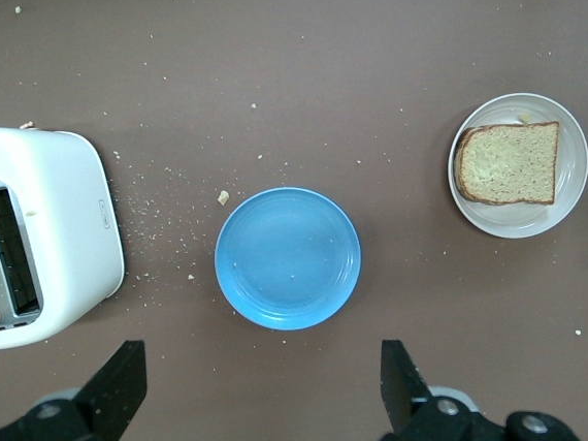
If the image were cropped to keep only x >= width / 2, would the white toaster be cut out?
yes

If I crop the image to keep only what lies left of the gripper, will the white toaster still be in the crop?
yes

